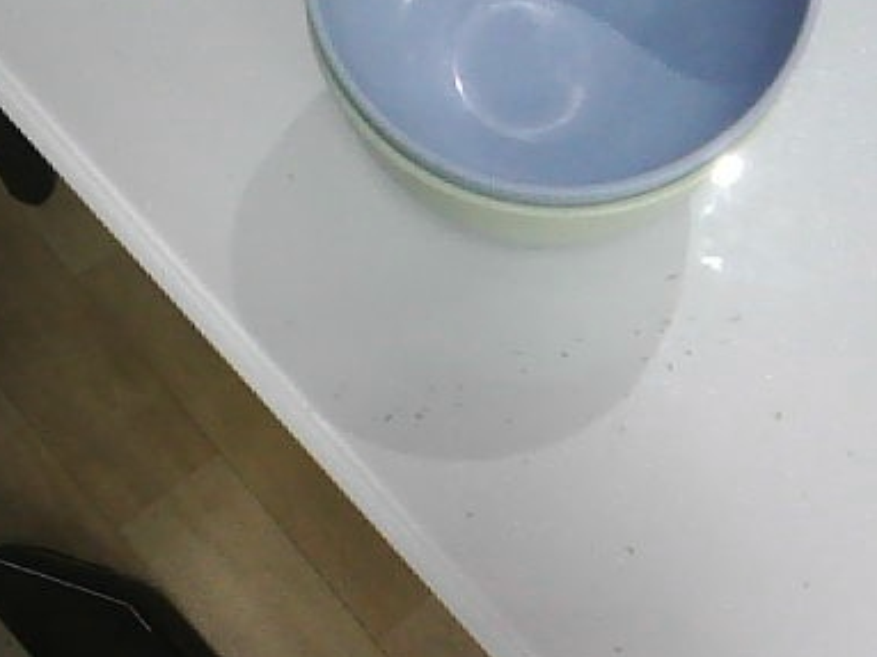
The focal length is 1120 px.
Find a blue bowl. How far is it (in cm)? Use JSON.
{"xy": [552, 72], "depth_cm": 35.3}
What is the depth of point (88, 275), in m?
1.21
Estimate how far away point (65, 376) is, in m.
1.18
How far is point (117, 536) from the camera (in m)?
1.13
